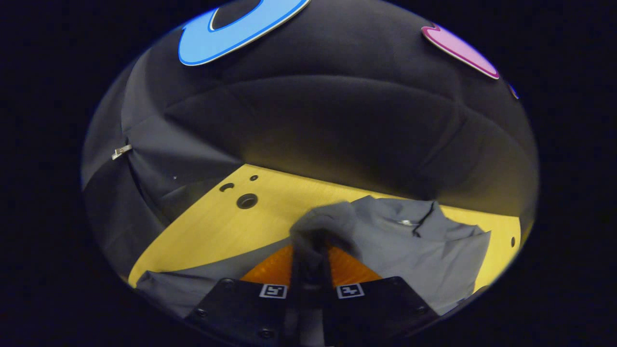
[request] Estimate depth: the counter at <212, 227>. Round it. Tell me briefly.
[reply] 10 inches.
[request] Let me know the depth of point <352, 270>. Round it. Tell me briefly.
[reply] Estimated at 3 inches.
[request] How far away from the viewer does the black cloth wall at <337, 120> sit? Round it. Tell me briefly.
[reply] About 8 inches.
[request] Now find how far the garment at <409, 246> is from the black cloth wall at <337, 120>. Round it. Answer in a sentence.
[reply] It comes to 10 inches.
[request] What distance separates the counter at <212, 227> from point <263, 73>? Round it. Tell me briefly.
[reply] Just about 13 inches.
[request] The garment at <409, 246> is less than 3.9 inches from camera, true? True or false?
[reply] false
[request] At what distance from the camera does point <329, 193> appear? Round it. Answer in a sentence.
[reply] That's 13 inches.
